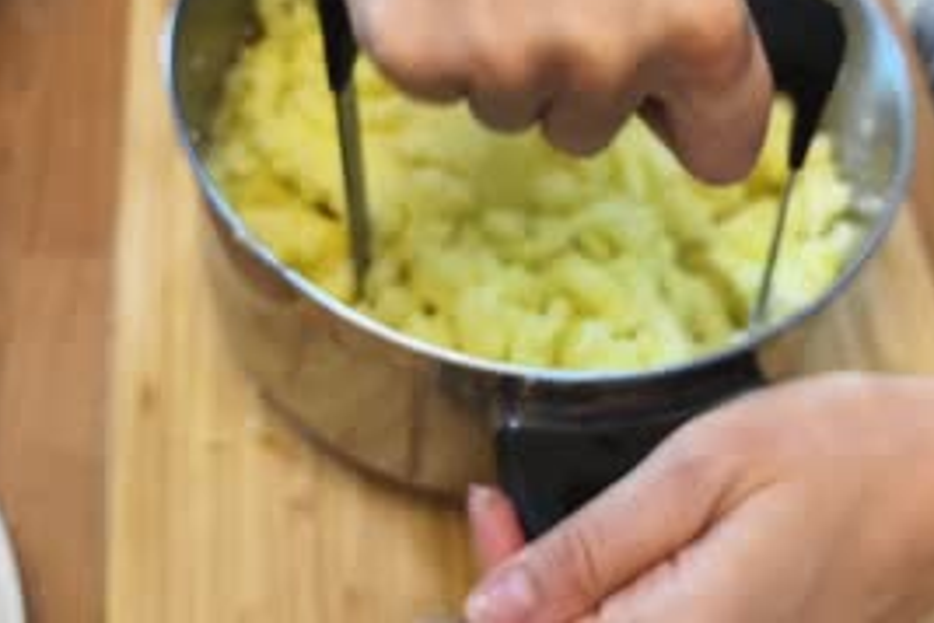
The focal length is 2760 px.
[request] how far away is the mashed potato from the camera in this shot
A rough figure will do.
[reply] 0.71 metres
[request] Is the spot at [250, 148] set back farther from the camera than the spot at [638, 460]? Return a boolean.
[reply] true
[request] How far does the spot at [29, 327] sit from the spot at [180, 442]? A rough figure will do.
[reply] 0.06 metres
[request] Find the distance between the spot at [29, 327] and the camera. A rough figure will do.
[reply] 0.74 metres
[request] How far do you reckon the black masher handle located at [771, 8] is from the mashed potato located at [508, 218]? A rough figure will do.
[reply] 0.11 metres
